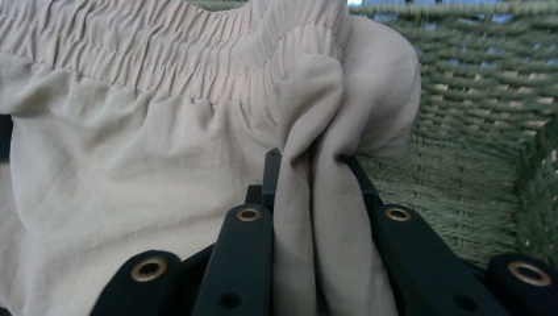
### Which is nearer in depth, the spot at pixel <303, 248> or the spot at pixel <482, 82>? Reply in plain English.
Looking at the spot at pixel <303, 248> and the spot at pixel <482, 82>, what sits nearer the lens is the spot at pixel <303, 248>.

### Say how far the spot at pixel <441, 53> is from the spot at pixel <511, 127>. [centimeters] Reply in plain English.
The Euclidean distance from the spot at pixel <441, 53> to the spot at pixel <511, 127> measures 7.4 centimetres.

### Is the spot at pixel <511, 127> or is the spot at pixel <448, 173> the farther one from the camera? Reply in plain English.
Given the spot at pixel <511, 127> and the spot at pixel <448, 173>, the farther one from the lens is the spot at pixel <448, 173>.

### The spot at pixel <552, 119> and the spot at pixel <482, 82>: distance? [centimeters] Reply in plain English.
Between the spot at pixel <552, 119> and the spot at pixel <482, 82>, the distance is 4.7 centimetres.

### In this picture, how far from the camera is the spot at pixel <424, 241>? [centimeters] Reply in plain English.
The spot at pixel <424, 241> is at a depth of 6.4 centimetres.

